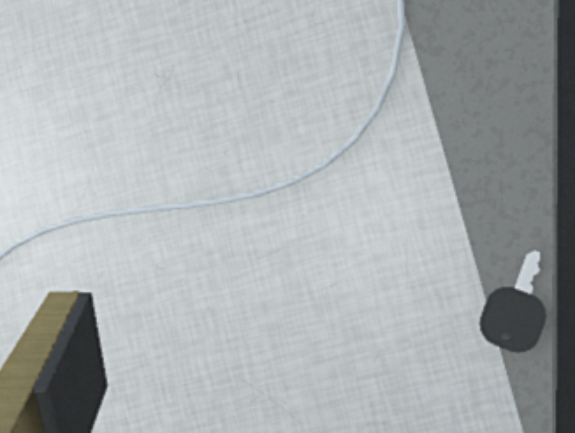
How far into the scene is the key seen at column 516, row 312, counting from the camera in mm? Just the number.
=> 348
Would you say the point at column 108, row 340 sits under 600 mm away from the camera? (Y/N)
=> Y.
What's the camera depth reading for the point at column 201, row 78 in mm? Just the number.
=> 390
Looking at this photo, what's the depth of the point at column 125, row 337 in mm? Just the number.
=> 394
